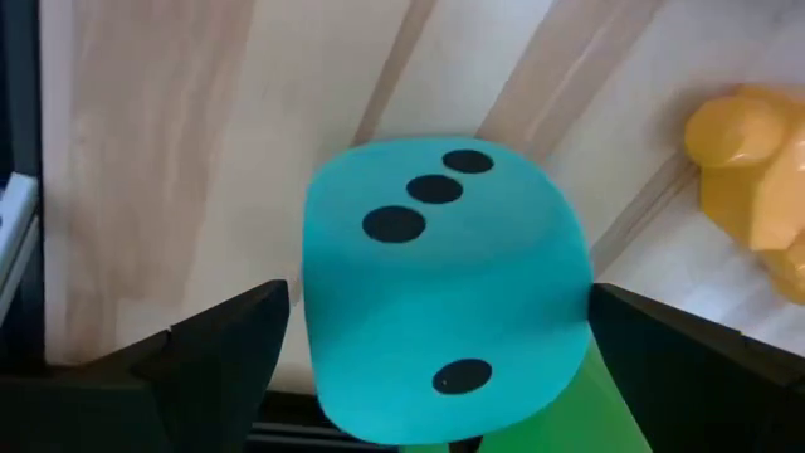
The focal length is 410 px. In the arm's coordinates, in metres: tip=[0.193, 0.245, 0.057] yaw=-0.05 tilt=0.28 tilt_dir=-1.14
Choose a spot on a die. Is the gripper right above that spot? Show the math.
Die: at (448, 272)
Going straight down, the gripper lands at: (442, 298)
Gap right in the image ≈ -0.001 m
Gap up in the image ≈ 0.014 m
Image right, in the arm's axes = (cos(yaw), sin(yaw)) = (cos(-0.05), sin(-0.05)) = (0.999, -0.050)
Image up, in the arm's axes = (-sin(yaw), cos(yaw)) = (0.050, 0.999)
Move = gap right × image right + gap up × image up = -0.001 × (0.999, -0.050) + 0.014 × (0.050, 0.999) = (0.000, 0.014) m
Goal = tip + move = (0.193, 0.245) + (0.000, 0.014) = (0.193, 0.259) m
Length of the move = √(0.000² + 0.014²) = 0.014 m
Lined up (within 0.02 m)? 0.014 < 0.02, so yes
